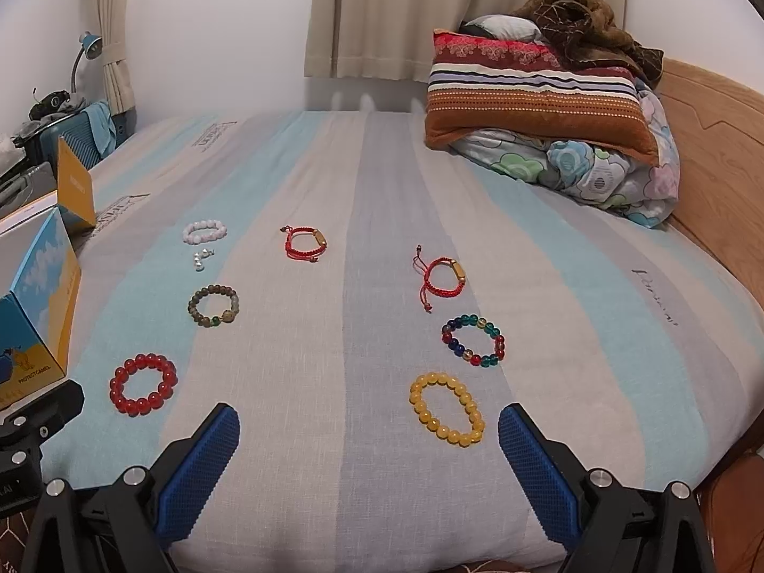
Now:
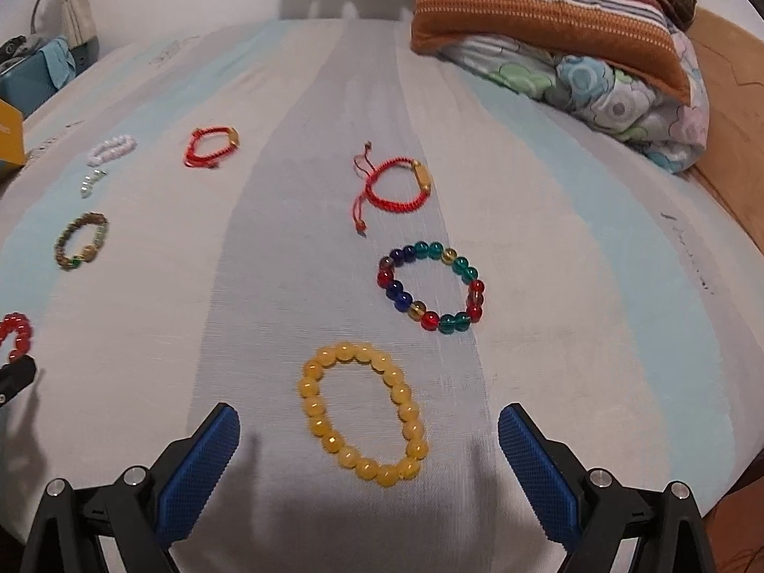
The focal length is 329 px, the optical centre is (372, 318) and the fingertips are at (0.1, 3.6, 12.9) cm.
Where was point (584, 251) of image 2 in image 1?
[569, 310]
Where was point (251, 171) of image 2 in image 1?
[345, 267]
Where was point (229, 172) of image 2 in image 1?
[327, 266]
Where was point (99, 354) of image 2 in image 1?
[260, 385]
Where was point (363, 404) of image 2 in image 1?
[445, 405]
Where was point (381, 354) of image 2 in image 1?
[452, 378]
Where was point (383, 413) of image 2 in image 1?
[457, 409]
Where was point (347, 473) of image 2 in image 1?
[442, 441]
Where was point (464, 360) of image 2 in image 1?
[497, 380]
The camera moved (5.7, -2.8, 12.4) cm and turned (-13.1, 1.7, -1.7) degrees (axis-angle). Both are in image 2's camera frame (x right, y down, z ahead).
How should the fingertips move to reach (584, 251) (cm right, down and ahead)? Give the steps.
In image 1: (569, 310)
Lens distortion: noticeable, but triangulation still works here
Without the rotation = (569, 310) rotated by (13.1, -1.7, 1.7) degrees = (563, 240)
Shift in x = 563 - 584 = -21 px
Pixels from centre = 563 - 372 = 191 px
Depth = (focal length * move right - pixels from centre * move ahead) / shift = (329 * 5.7 - 191 * 12.4) / (-21) = (1875.3 - 2368.4) / (-21) = -493.1 / (-21) = 23.5 cm
Right of the camera ≈ 18.2 cm
Down from the camera ≈ -5.6 cm
Offset = (right, down, depth) - fingertips = (18.2, -5.6, 23.5) - (0.1, 3.6, 12.9) = (18.1, -9.2, 10.6) cm
Between the fingers? no
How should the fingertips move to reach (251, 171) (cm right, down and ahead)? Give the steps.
In image 1: (345, 267)
Lens distortion: too large to triangulate
Estimated depth ≈ 23.9 cm
Right of the camera ≈ -10.0 cm
Down from the camera ≈ -12.1 cm
Offset = (right, down, depth) - fingertips = (-10.0, -12.1, 23.9) - (0.1, 3.6, 12.9) = (-10.1, -15.7, 11.0) cm
Between the fingers? no
